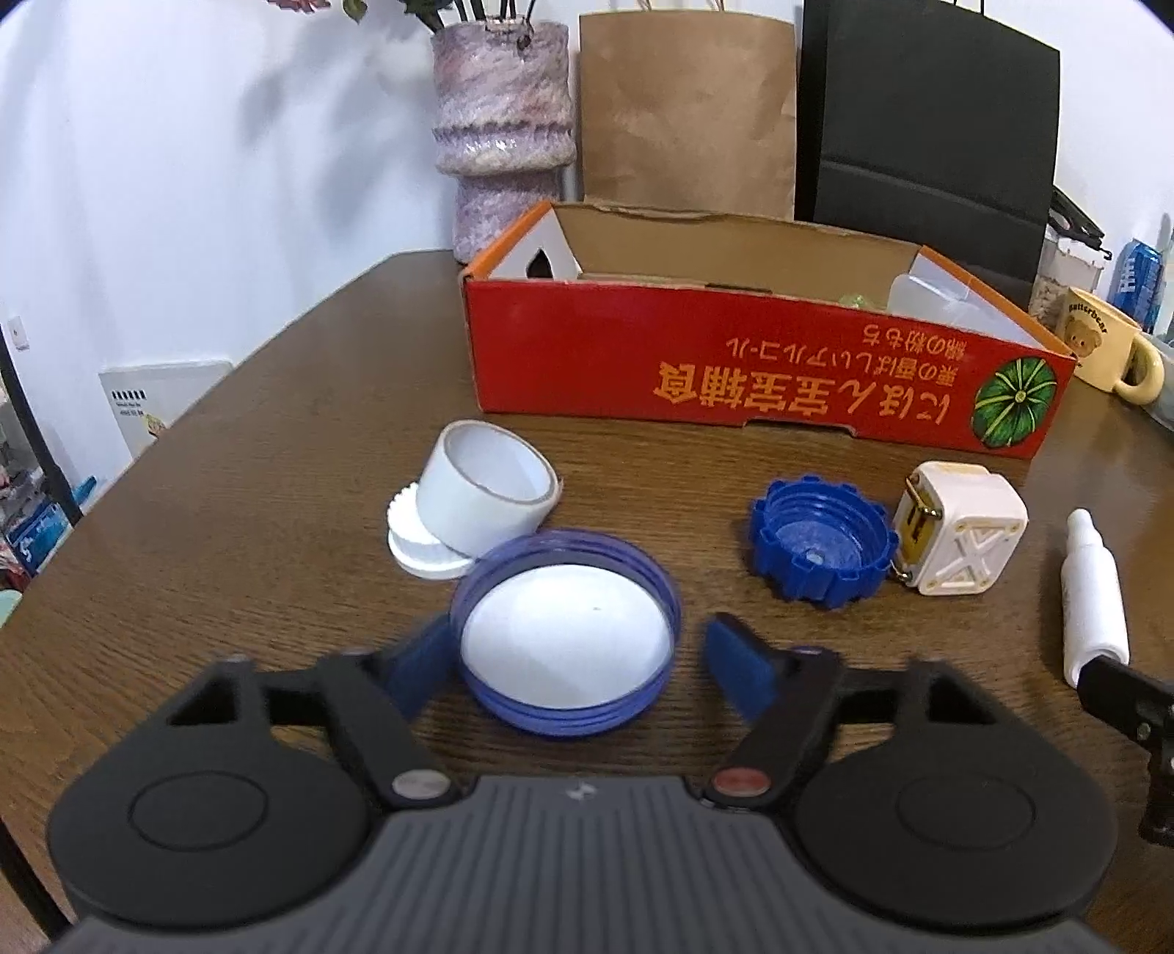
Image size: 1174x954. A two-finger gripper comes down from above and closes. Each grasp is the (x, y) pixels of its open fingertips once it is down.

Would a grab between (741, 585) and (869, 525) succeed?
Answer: No

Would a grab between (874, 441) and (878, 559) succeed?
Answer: No

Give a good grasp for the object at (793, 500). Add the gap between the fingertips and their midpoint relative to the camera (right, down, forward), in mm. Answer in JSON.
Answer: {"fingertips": [[758, 481], [840, 652]], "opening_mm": 86, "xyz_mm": [76, 23, 185]}

